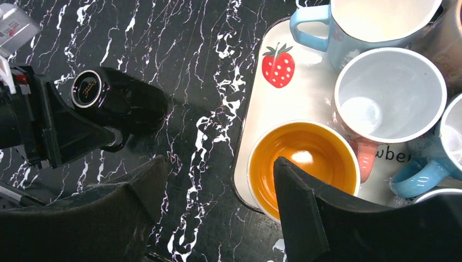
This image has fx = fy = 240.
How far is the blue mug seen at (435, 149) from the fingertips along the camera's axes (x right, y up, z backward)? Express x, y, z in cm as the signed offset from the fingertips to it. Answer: 17.3, 0.4, -3.9
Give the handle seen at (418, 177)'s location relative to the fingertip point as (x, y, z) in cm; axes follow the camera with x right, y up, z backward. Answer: 16.3, -1.9, -4.4
